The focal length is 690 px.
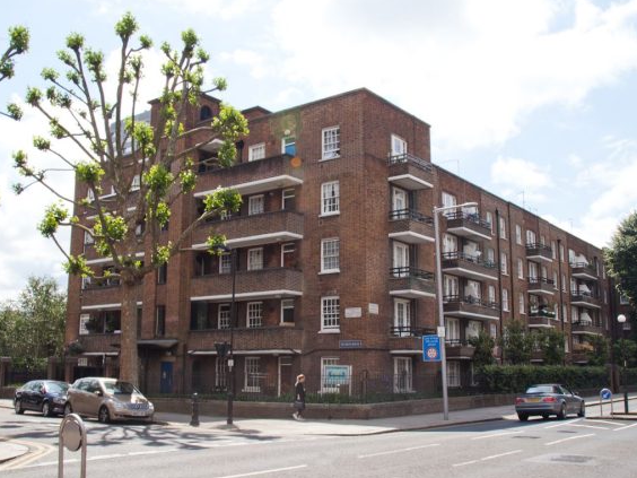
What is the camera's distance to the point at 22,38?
798 inches

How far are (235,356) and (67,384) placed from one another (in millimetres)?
9016

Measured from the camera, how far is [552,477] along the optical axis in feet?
39.1

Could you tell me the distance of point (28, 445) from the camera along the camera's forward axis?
1661 cm

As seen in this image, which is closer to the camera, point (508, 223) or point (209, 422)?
point (209, 422)

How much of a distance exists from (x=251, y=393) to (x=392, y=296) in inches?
344

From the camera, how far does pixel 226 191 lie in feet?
87.7

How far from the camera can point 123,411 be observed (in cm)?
2315

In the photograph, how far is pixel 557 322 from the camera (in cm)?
5724

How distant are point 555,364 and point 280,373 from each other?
21417 millimetres

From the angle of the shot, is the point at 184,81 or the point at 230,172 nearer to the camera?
the point at 184,81

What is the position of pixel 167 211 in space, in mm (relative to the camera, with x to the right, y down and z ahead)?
(-6071, -1089, 27632)

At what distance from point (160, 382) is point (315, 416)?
13.3m

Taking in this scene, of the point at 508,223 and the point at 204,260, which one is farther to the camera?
the point at 508,223

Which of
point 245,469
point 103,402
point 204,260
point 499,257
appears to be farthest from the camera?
point 499,257

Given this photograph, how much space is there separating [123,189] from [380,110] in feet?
48.9

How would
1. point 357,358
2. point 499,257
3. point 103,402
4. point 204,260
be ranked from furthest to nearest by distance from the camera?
point 499,257
point 204,260
point 357,358
point 103,402

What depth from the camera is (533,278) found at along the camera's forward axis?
54489 mm

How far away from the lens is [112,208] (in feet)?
141

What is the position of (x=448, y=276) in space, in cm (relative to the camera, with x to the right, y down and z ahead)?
(803, 230, 4253)

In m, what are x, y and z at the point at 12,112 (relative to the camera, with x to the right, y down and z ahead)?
(-10.12, -4.19, 22.74)

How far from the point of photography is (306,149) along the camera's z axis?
121 feet

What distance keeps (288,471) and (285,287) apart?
21.6 meters
